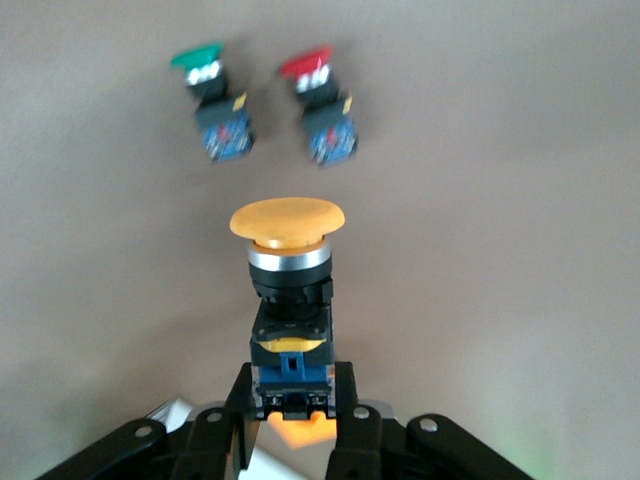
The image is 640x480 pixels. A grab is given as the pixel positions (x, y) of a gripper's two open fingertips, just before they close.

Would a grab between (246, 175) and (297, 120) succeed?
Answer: No

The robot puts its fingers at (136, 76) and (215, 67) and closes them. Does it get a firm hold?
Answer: No

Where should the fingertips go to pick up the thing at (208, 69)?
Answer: [[188, 112], [259, 91]]

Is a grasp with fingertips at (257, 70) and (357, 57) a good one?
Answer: Yes

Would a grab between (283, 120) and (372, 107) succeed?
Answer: Yes

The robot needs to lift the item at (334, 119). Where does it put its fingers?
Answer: [[289, 118], [363, 90]]

